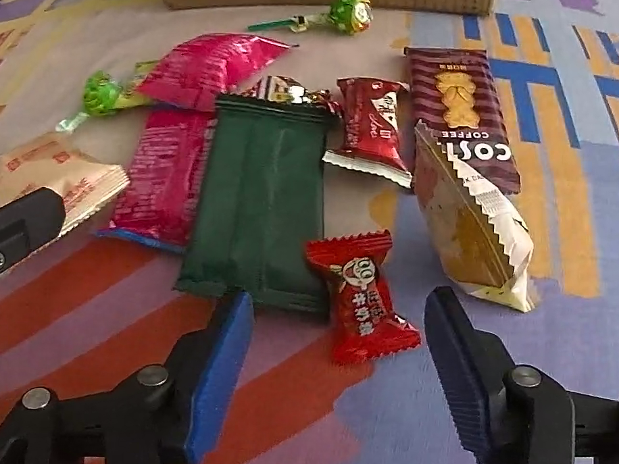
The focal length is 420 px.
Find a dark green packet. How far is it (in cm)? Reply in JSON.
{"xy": [259, 198], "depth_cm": 15.3}
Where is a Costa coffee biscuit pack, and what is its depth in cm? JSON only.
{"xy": [461, 111], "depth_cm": 18.2}
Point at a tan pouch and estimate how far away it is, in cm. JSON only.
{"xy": [475, 232], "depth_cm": 10.0}
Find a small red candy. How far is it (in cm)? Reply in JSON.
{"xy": [358, 300], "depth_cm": 12.6}
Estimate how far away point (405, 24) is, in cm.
24.1
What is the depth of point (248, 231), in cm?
14.5
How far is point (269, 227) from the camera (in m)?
0.147
